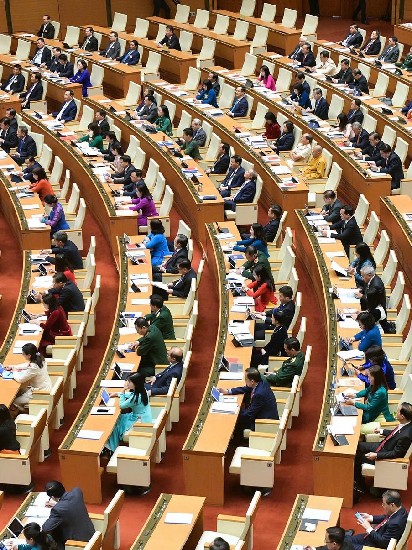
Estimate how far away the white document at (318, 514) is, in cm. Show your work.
Edge pixels: (303, 513), (330, 516)
Physical span ≈ 23.6 cm
Span in pixels = √((330 - 303)² + (516 - 513)²) = 27 px
Focal length ≈ 1000 px
Distance = focal length · physical span / span in pixels = 1000 · 23.6 / 27 = 874.1 cm
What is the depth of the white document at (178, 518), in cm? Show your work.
Edge pixels: (164, 518), (193, 519)
Physical span ≈ 24.8 cm
Span in pixels = √((193 - 164)² + (519 - 518)²) = 29 px
Distance = focal length · physical span / span in pixels = 1000 · 24.8 / 29 = 855.2 cm
